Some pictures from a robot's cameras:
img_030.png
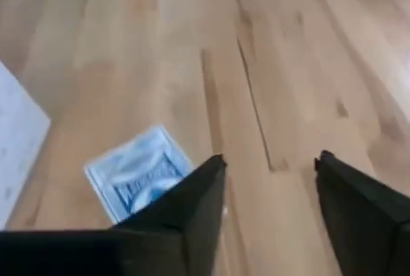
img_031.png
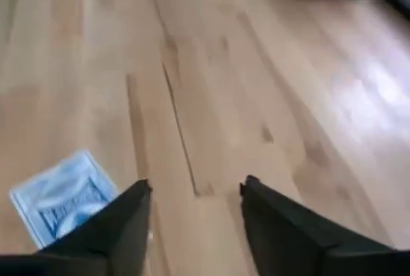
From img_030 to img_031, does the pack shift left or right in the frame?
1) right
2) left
2)

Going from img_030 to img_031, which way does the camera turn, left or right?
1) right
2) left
1)

